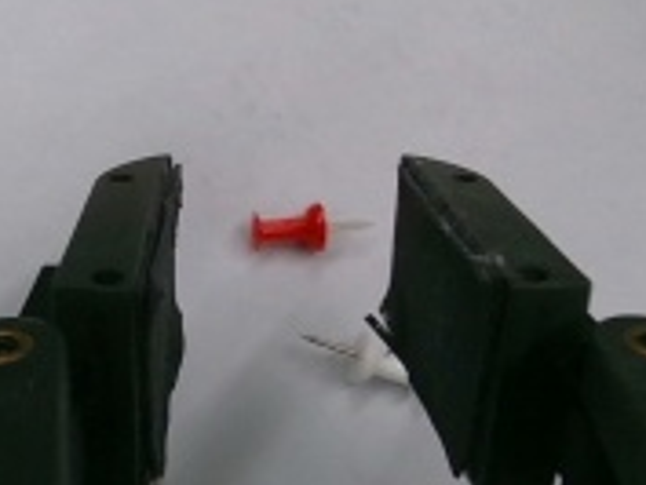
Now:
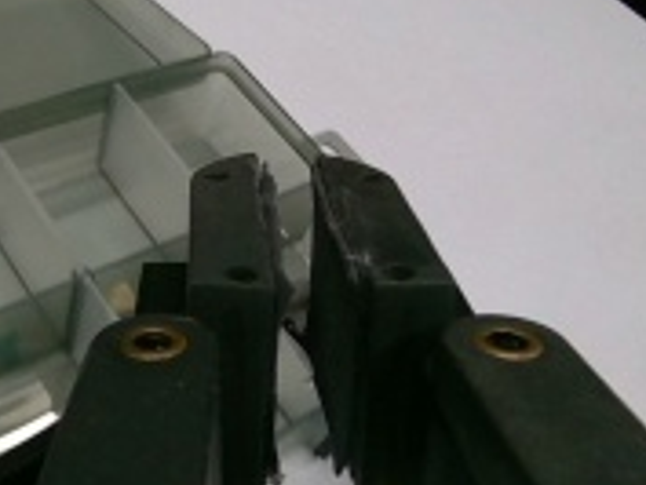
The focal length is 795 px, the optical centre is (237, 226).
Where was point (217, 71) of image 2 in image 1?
out of view
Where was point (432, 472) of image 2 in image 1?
on the gripper
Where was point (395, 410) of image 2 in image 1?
on the gripper
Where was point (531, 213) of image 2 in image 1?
out of view
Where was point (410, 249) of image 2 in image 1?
on the gripper
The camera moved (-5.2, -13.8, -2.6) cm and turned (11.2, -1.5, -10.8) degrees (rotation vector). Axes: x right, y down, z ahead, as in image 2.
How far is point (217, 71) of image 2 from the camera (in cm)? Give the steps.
Match in image 1: out of view, so can't triangulate
Estimated depth: about 28.9 cm
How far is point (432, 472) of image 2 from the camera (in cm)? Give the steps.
Match in image 1: it moves with the camera, so can't triangulate
Estimated depth: about 7.1 cm
